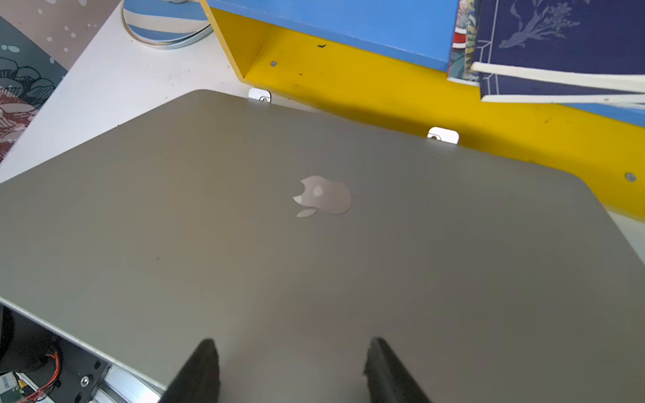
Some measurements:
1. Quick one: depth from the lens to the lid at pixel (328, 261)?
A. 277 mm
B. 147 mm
B
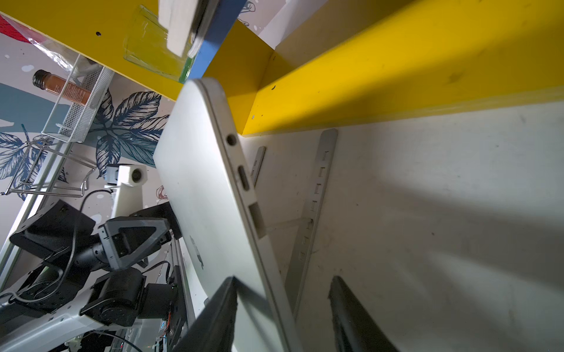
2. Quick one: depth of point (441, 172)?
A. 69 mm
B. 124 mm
B
